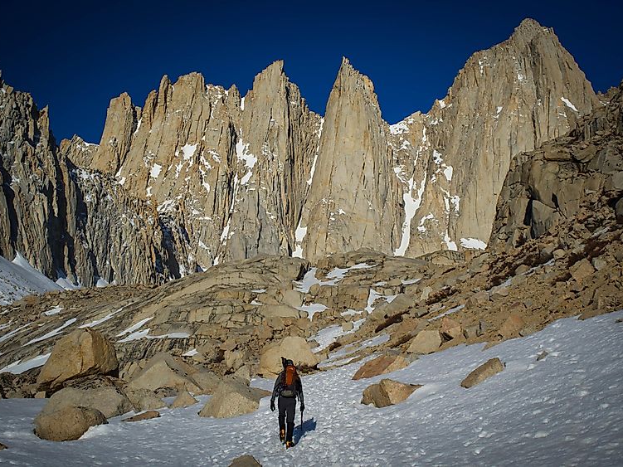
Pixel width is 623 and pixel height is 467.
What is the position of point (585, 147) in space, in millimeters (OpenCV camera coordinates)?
(16116, -5077, 30129)

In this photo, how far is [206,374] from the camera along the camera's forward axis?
22.5m

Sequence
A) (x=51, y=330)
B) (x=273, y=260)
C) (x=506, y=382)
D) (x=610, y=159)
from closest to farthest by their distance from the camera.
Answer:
(x=506, y=382)
(x=610, y=159)
(x=51, y=330)
(x=273, y=260)

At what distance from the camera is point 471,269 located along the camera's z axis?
3480 cm

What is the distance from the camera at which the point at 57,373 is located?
1840 cm

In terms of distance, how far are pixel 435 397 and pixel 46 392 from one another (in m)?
13.9

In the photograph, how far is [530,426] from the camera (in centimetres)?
847

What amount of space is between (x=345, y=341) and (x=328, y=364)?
22.4 ft

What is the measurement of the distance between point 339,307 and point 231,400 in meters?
33.4

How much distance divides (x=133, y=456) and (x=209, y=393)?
10.8m

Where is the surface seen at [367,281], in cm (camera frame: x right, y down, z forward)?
(611, 532, 5571)

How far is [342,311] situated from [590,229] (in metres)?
27.0

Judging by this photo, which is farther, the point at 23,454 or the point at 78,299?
the point at 78,299

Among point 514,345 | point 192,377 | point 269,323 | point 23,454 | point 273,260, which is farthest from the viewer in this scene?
point 273,260

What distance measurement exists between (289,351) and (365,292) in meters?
24.1

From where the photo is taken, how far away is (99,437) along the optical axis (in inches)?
451

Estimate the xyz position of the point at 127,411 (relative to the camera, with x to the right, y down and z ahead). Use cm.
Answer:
(-541, 522, 1466)

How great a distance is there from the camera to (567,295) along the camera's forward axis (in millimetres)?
16080

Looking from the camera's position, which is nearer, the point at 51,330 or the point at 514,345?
the point at 514,345

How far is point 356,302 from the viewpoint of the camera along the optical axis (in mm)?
48129

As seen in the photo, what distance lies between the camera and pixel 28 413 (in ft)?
44.3

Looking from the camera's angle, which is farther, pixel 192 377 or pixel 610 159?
pixel 610 159

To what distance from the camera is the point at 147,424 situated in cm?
1330
